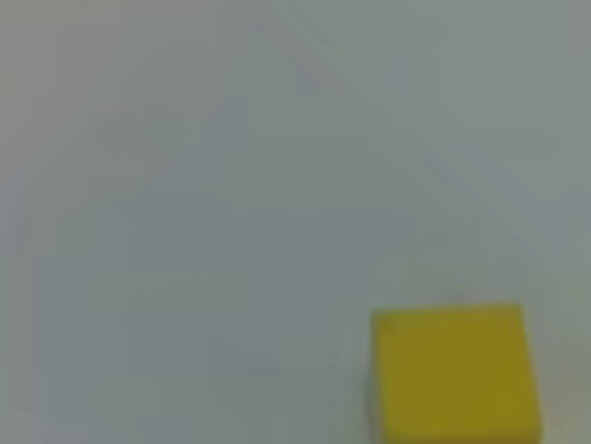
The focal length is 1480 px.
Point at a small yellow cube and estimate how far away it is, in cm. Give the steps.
Pixel: (457, 410)
Edges: (373, 413), (537, 404)
Apparent span = sqrt((537 - 373)^2 + (413 - 404)^2) = 164 px
True span ≈ 4.1 cm
Distance = focal length * true span / apparent span = 1480 * 4.1 / 164 = 37.0 cm
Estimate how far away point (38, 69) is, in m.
0.467
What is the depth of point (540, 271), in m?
0.434
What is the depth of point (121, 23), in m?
0.482
